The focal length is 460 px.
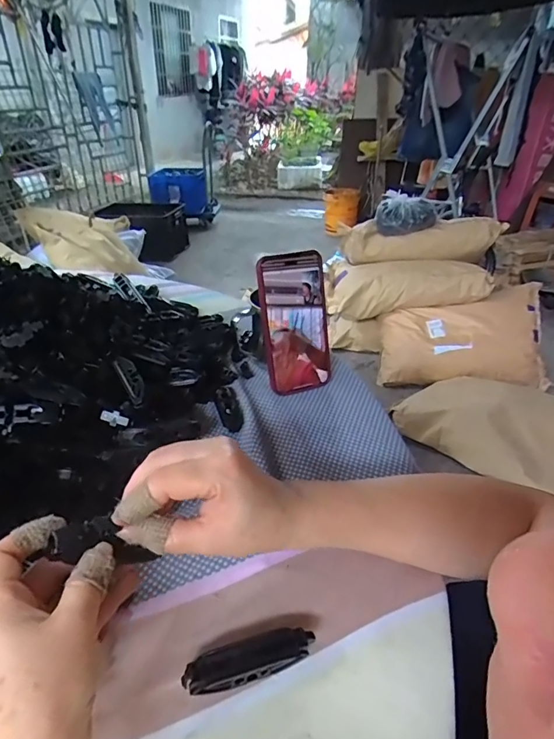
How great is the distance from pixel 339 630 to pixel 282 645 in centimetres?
4.8

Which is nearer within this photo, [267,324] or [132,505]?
[132,505]

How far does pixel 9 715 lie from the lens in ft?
0.638

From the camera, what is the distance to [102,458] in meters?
0.413

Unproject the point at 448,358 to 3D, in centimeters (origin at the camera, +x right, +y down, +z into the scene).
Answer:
(72.4, -4.8, 193.0)

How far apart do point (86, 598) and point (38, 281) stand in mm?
357

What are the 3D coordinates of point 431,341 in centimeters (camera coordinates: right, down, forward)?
(65.5, -12.0, 193.1)

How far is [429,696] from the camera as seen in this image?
0.279m

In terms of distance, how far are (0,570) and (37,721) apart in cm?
7.9

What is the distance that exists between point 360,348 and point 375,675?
2.089m

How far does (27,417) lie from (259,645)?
0.253m

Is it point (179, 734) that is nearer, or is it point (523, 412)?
point (179, 734)

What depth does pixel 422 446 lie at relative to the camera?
1610 mm

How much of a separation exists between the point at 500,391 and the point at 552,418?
0.666 feet

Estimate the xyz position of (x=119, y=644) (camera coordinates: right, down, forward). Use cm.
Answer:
(-10.3, 18.0, 30.0)

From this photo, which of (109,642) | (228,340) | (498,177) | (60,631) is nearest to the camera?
(60,631)

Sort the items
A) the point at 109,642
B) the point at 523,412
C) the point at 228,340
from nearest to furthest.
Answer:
the point at 109,642 → the point at 228,340 → the point at 523,412

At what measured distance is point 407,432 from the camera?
1615mm

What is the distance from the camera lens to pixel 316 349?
542 millimetres

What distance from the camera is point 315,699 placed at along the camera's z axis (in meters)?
0.276

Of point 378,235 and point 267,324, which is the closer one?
point 267,324

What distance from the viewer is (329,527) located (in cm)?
31.2

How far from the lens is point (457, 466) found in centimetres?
154.6
